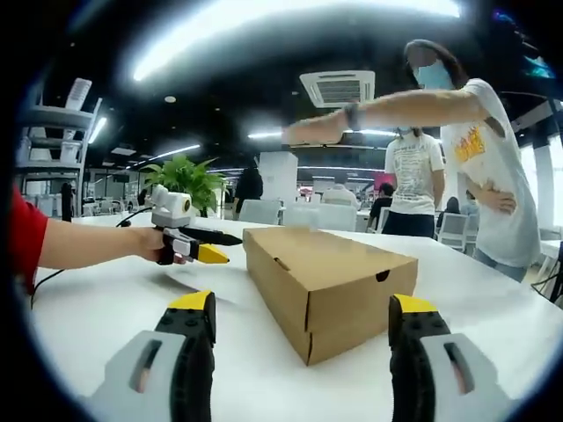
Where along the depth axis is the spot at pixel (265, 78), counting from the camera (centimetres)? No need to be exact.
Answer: 201
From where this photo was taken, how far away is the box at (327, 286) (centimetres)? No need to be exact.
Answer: 13
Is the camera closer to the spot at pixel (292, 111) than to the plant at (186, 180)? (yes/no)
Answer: no
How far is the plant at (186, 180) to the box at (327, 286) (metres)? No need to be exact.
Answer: 0.66
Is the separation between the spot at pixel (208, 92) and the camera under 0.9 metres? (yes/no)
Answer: no
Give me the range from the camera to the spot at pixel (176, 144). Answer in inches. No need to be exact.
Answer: 154
